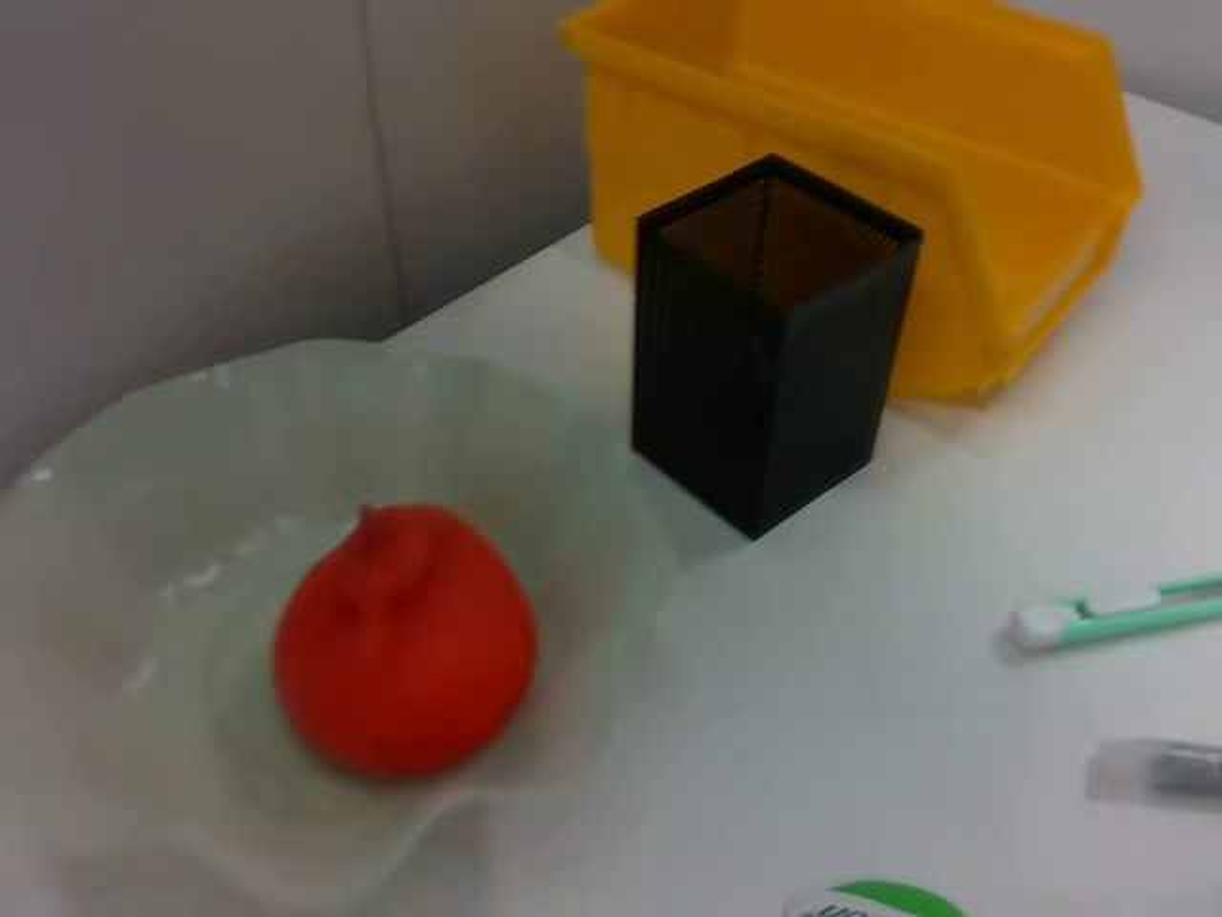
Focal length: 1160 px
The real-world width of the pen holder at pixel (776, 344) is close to 9.7 centimetres.
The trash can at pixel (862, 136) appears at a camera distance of 42.0 centimetres.
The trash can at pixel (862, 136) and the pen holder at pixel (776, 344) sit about 9.9 centimetres from each other.
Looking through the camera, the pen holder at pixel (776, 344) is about 37.3 centimetres away.
